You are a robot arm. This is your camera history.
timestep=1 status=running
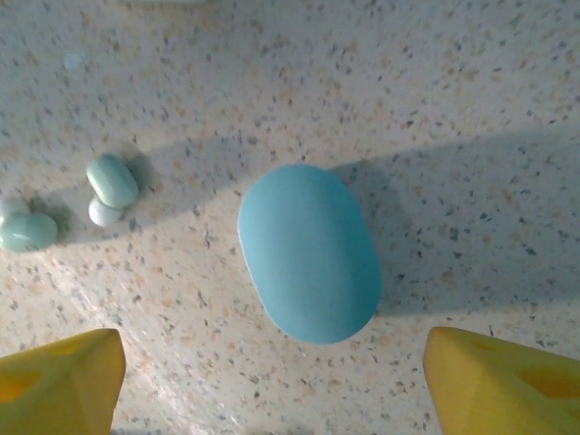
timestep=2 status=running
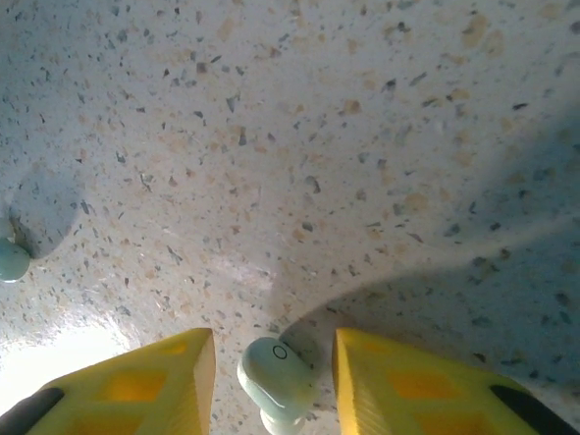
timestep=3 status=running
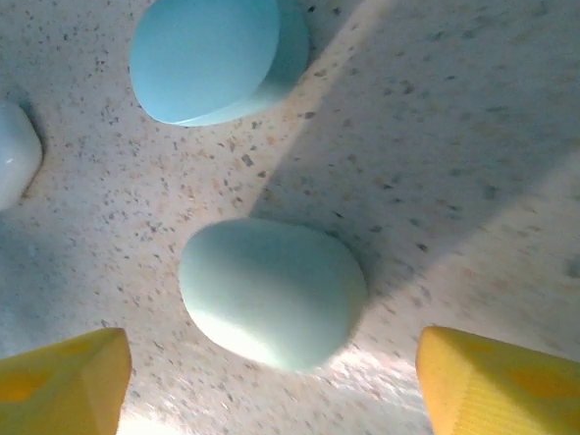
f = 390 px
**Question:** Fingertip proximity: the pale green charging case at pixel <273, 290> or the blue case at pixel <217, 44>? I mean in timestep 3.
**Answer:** The pale green charging case.

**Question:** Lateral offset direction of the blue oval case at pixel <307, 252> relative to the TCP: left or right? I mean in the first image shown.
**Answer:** Right.

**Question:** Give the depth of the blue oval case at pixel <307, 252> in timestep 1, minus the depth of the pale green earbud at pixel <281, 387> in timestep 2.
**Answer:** 26 mm.

